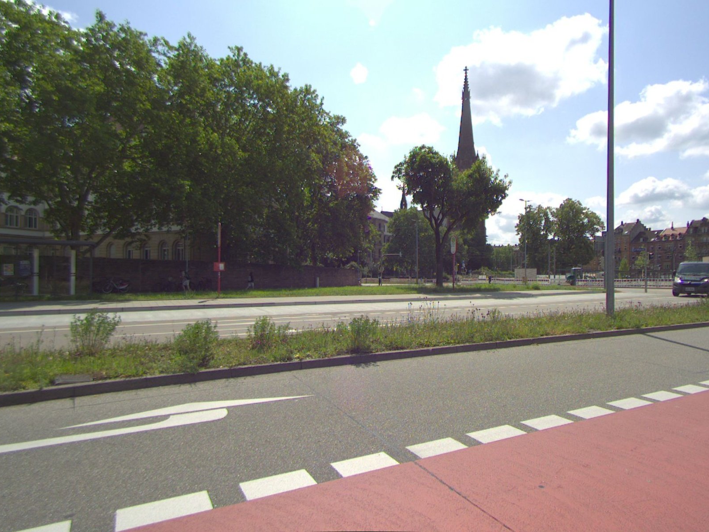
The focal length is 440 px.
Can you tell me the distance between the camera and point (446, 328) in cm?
874

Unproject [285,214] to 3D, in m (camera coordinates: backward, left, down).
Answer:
(-45.21, 7.08, -5.08)

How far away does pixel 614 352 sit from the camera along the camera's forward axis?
7.65 metres

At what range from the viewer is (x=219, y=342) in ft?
24.8

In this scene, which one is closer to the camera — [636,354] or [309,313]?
[636,354]

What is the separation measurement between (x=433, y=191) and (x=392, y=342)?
88.9 feet

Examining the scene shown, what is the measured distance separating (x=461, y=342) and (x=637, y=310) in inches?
258

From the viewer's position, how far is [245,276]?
120ft

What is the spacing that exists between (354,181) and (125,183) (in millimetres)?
25875

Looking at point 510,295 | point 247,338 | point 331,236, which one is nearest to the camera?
point 247,338

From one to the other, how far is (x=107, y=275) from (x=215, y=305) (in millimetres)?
14967

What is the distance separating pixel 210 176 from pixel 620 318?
85.3ft

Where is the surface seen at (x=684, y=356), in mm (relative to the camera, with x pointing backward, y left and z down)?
(-7398, -5741, 1501)

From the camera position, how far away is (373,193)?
154 feet

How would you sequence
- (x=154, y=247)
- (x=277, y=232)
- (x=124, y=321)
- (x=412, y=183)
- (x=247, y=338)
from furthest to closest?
(x=154, y=247), (x=277, y=232), (x=412, y=183), (x=124, y=321), (x=247, y=338)

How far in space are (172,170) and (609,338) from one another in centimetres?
2876

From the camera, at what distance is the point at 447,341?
798 centimetres

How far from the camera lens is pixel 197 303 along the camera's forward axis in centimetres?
1853

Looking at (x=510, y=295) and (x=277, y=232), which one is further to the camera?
(x=277, y=232)

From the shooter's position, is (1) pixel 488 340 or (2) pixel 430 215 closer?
(1) pixel 488 340

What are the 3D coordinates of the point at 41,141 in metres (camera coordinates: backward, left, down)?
(-21.47, 15.01, -5.76)

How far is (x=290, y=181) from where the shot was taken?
114 ft

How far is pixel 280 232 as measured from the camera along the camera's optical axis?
126 feet
